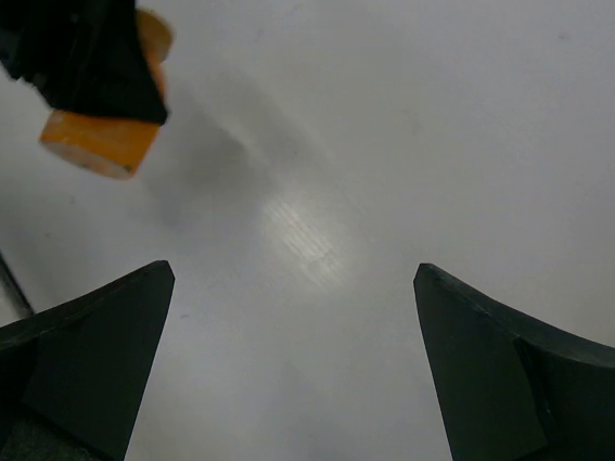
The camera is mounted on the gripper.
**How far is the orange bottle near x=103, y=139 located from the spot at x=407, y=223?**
24.8 centimetres

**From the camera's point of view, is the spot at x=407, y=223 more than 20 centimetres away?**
yes

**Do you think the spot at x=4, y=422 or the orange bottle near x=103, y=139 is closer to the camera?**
the spot at x=4, y=422

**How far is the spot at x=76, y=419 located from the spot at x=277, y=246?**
29.1 centimetres

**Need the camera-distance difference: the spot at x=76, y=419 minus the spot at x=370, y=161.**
-29.8 centimetres

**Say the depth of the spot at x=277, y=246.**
38.2 centimetres

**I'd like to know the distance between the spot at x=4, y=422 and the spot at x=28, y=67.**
23.0 centimetres

